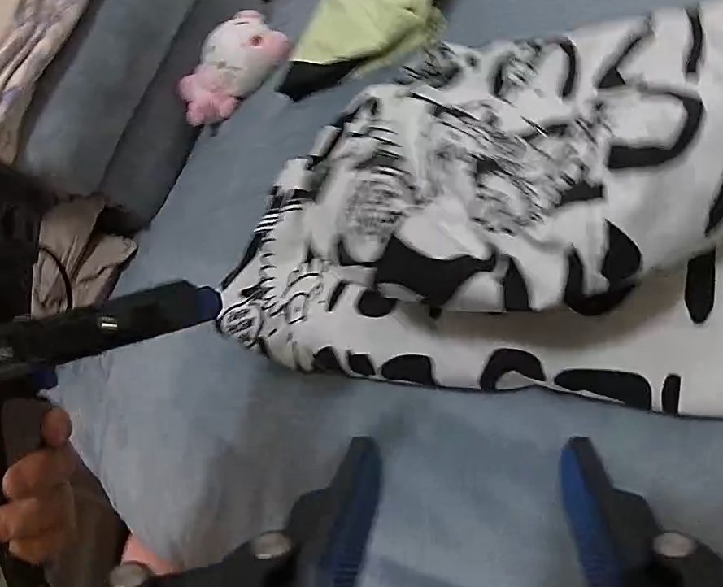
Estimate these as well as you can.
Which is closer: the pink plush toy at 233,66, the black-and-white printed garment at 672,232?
The black-and-white printed garment
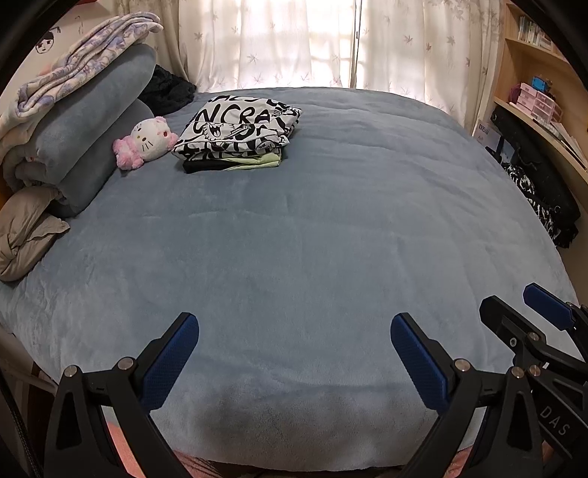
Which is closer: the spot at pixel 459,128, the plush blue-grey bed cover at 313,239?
The plush blue-grey bed cover at 313,239
